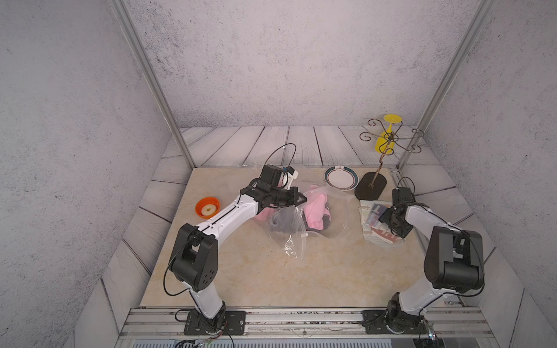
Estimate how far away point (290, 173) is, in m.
0.793
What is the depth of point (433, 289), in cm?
50.5
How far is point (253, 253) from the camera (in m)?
0.918
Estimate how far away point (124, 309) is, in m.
0.739
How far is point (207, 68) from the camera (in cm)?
87.9
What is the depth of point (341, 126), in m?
1.090
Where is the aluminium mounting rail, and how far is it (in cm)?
(470, 322), 75.6 cm
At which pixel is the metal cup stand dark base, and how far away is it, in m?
(374, 183), 1.111 m
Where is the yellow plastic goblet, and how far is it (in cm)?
(385, 142), 89.1 cm
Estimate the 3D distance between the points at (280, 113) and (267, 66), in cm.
21.9
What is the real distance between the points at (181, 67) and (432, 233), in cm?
101.4
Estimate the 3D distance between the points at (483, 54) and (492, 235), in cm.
61.2
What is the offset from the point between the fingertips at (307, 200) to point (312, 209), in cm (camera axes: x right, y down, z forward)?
2.4, 4.1, 5.7
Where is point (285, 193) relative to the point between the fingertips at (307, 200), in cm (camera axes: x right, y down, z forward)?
-8.4, -3.1, -7.9
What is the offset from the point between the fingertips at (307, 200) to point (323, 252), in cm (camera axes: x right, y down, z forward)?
7.5, 22.4, 8.0
